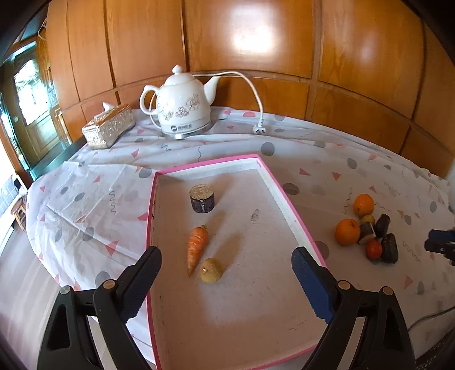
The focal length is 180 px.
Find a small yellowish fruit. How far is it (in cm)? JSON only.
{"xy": [211, 270], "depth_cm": 17.2}
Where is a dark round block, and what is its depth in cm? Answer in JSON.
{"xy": [202, 198], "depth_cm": 23.9}
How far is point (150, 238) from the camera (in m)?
0.200
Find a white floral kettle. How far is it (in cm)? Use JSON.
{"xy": [185, 108], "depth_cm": 38.5}
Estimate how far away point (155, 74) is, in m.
0.480
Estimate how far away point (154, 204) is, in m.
0.249
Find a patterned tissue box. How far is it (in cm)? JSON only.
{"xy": [109, 127], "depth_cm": 44.4}
